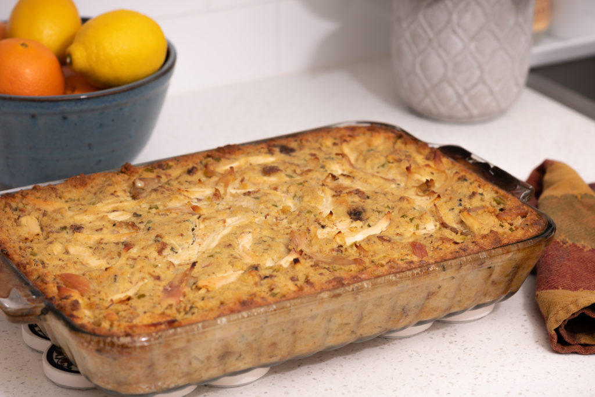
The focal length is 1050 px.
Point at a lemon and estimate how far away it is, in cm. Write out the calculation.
Pixel: (117, 49)
Edges: (67, 58), (165, 39)
Size in the image = sqrt((165 - 67)^2 + (58 - 39)^2) = 100 px
Physical size: about 7.6 cm
Distance = focal length * physical size / size in the image = 1050 * 7.6 / 100 = 79.8 cm
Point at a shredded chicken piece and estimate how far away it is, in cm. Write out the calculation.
Pixel: (369, 230)
Edges: (346, 243), (390, 220)
Size in the image = sqrt((390 - 346)^2 + (243 - 220)^2) = 50 px
Physical size: about 3.4 cm
Distance = focal length * physical size / size in the image = 1050 * 3.4 / 50 = 71.4 cm
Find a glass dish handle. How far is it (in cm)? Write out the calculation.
Pixel: (490, 172)
Edges: (439, 146), (533, 195)
Size in the image = sqrt((533 - 439)^2 + (195 - 146)^2) = 106 px
Physical size: about 7.9 cm
Distance = focal length * physical size / size in the image = 1050 * 7.9 / 106 = 78.3 cm
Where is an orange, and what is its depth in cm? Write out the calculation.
Pixel: (76, 82)
Edges: (62, 71), (92, 92)
Size in the image = sqrt((92 - 62)^2 + (92 - 71)^2) = 37 px
Physical size: about 2.9 cm
Distance = focal length * physical size / size in the image = 1050 * 2.9 / 37 = 82.3 cm
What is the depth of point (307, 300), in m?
0.636
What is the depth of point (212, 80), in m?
1.104
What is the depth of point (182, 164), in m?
0.789
